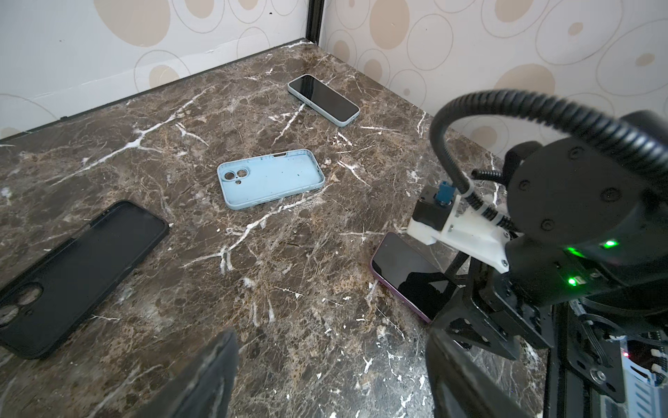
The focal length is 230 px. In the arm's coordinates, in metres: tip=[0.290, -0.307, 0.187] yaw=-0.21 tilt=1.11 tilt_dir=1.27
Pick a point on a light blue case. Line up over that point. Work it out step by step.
Light blue case: at (263, 179)
Going straight down, the gripper lands at: (296, 375)
Offset right in the image: about -0.069 m
Offset up in the image: about 0.229 m
Image right, in the arm's axes = (cos(yaw), sin(yaw)) = (cos(-0.21), sin(-0.21)) = (0.978, -0.208)
Image up, in the arm's axes = (-sin(yaw), cos(yaw)) = (0.208, 0.978)
Move = offset right * image right + offset up * image up = -0.069 * (0.978, -0.208) + 0.229 * (0.208, 0.978) = (-0.020, 0.238) m
Target = tip + move = (0.290, -0.307) + (-0.020, 0.238) = (0.270, -0.069) m
Length of the move = sqrt((-0.020)^2 + 0.238^2) = 0.239 m
Lined up before the move (within 0.02 m)? 0.239 >= 0.02, so no
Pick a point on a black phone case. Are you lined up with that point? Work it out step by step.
Black phone case: at (54, 317)
Going straight down, the gripper lands at: (296, 375)
Offset right in the image: about -0.230 m
Offset up in the image: about 0.042 m
Image right, in the arm's axes = (cos(yaw), sin(yaw)) = (cos(-0.21), sin(-0.21)) = (0.978, -0.208)
Image up, in the arm's axes = (-sin(yaw), cos(yaw)) = (0.208, 0.978)
Move = offset right * image right + offset up * image up = -0.230 * (0.978, -0.208) + 0.042 * (0.208, 0.978) = (-0.216, 0.089) m
Target = tip + move = (0.290, -0.307) + (-0.216, 0.089) = (0.074, -0.218) m
Length of the move = sqrt((-0.216)^2 + 0.089^2) = 0.234 m
Lined up (within 0.02 m)? 0.234 >= 0.02, so no
